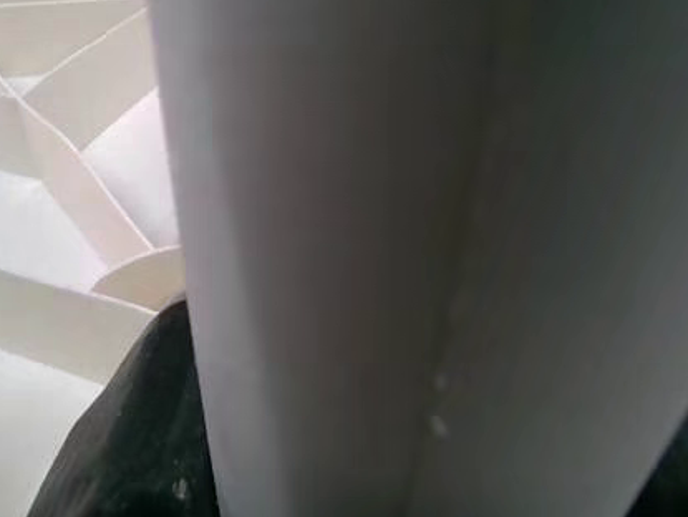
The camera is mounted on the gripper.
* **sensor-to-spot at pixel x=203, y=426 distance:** 0.063 meters
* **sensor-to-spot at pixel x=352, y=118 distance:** 0.048 meters
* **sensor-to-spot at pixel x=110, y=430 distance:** 0.062 meters
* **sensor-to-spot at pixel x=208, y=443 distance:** 0.062 meters
